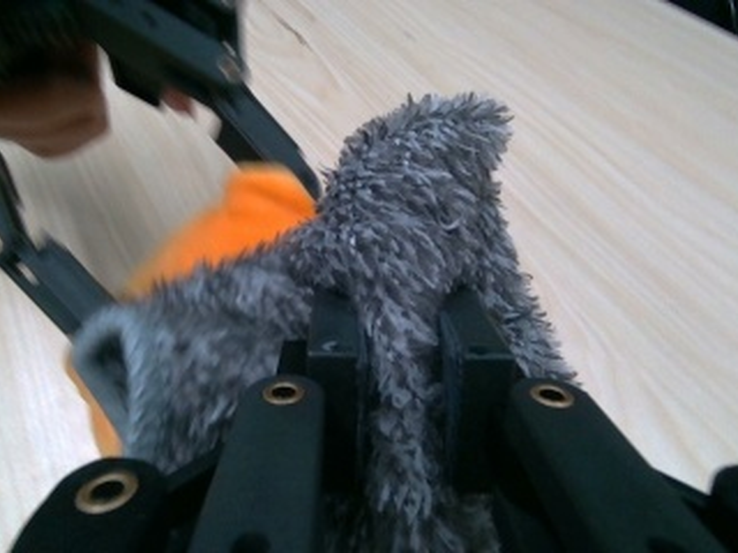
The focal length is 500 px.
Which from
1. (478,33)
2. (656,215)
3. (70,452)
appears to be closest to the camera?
(70,452)

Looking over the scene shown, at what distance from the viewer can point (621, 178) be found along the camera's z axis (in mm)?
318

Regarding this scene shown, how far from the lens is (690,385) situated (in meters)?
0.234

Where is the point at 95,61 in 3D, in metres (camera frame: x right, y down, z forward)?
(-0.090, -0.071, 0.158)

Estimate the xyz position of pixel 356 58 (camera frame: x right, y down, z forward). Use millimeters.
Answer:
(-10, -163, 373)

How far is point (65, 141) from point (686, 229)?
315mm

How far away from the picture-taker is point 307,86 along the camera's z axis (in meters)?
0.346

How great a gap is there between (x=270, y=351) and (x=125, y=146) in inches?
10.18

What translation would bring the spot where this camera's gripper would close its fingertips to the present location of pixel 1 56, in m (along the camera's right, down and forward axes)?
(-0.100, -0.066, 0.015)

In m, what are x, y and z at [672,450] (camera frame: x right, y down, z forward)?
(0.125, 0.072, 0.214)

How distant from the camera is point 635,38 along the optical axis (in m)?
0.430

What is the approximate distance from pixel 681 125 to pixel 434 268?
358 mm

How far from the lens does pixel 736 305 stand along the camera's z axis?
0.873ft

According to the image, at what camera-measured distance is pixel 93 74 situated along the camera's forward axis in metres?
0.159

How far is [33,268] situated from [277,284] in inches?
2.65

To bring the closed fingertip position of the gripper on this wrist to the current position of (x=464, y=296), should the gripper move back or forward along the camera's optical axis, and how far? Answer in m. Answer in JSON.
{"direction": "back", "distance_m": 0.025}

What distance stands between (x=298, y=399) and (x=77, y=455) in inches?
6.57

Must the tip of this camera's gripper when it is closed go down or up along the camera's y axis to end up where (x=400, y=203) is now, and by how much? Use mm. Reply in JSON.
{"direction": "up", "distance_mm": 19}

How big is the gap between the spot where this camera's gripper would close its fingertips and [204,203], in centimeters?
18.8

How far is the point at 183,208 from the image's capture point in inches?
10.48

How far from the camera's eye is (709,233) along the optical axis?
0.296 m

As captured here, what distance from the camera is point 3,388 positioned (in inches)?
7.77

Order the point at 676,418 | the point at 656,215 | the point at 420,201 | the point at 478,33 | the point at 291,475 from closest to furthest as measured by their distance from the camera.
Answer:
the point at 291,475
the point at 420,201
the point at 676,418
the point at 656,215
the point at 478,33

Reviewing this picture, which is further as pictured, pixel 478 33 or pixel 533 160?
pixel 478 33

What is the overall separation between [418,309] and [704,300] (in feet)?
0.801

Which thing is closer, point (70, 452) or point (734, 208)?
point (70, 452)
